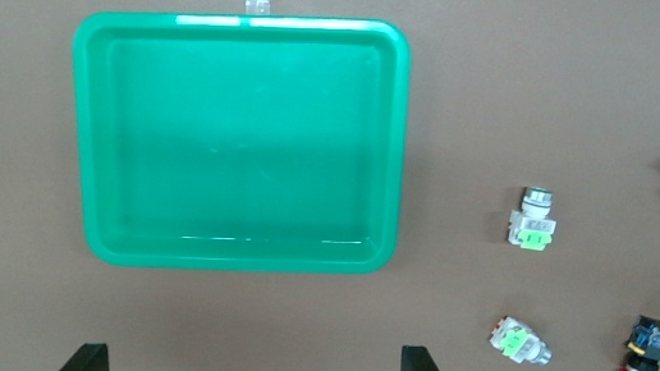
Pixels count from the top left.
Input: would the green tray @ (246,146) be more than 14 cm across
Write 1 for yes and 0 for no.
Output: 1
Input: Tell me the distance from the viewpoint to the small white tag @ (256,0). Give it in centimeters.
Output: around 50.2 cm
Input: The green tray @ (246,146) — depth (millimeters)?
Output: around 536 mm
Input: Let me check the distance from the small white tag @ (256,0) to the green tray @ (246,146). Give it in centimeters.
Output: around 15.1 cm
